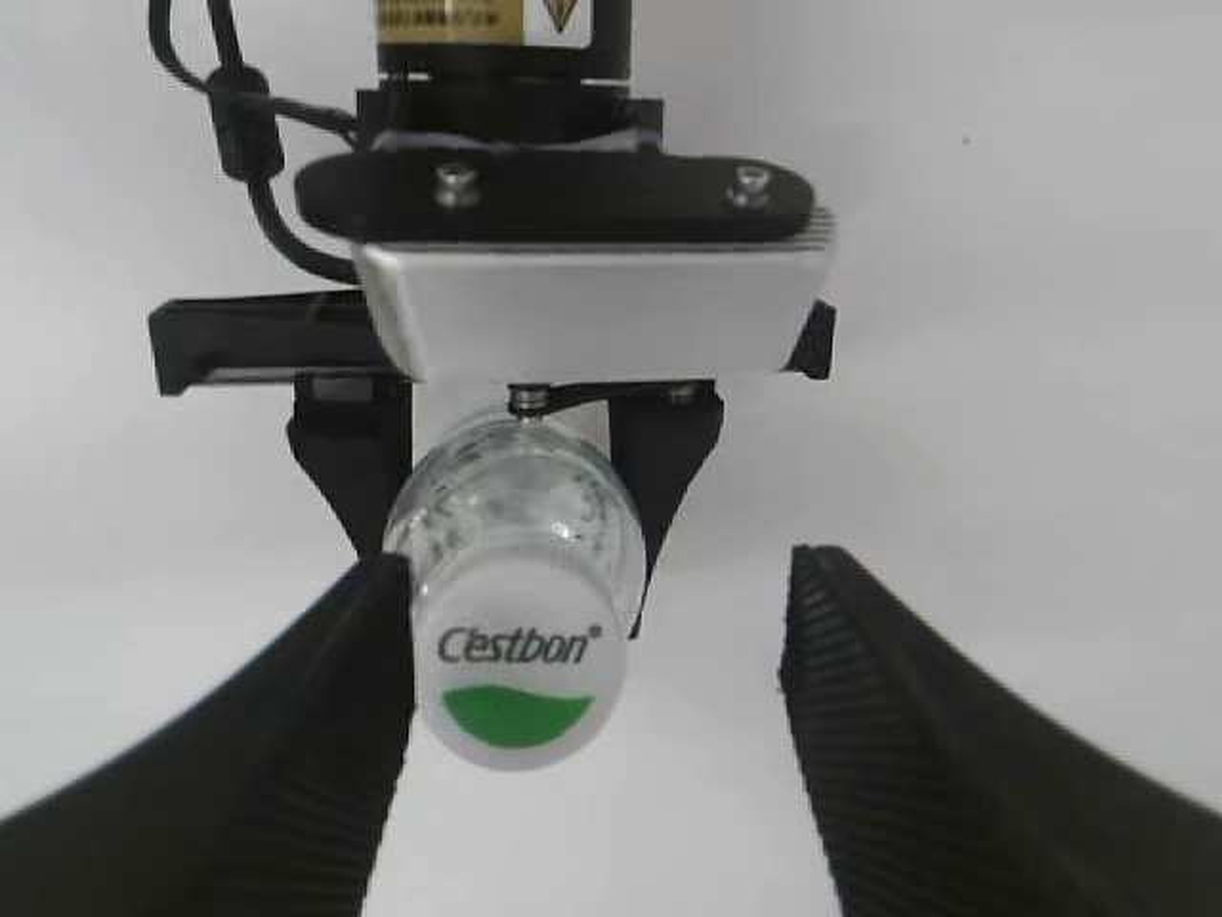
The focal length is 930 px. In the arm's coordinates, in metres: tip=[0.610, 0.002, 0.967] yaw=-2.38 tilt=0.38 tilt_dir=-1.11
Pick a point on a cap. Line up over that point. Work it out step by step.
Cap: at (518, 679)
Going straight down, the gripper lands at: (592, 590)
Error right in the image ≈ -0.011 m
Error up in the image ≈ -0.013 m
Image right, in the arm's axes = (cos(yaw), sin(yaw)) = (cos(-2.38), sin(-2.38)) = (-0.724, -0.690)
Image up, in the arm's axes = (-sin(yaw), cos(yaw)) = (0.690, -0.724)
Move = error right × image right + error up × image up = -0.011 × (-0.724, -0.690) + (-0.013) × (0.690, -0.724) = (-0.001, 0.017) m
Target = tip + move = (0.610, 0.002) + (-0.001, 0.017) = (0.609, 0.019) m
Distance to move = √((-0.001)² + 0.017²) = 0.017 m
Lined up before moving (within 0.02 m)? 0.017 < 0.02, so yes
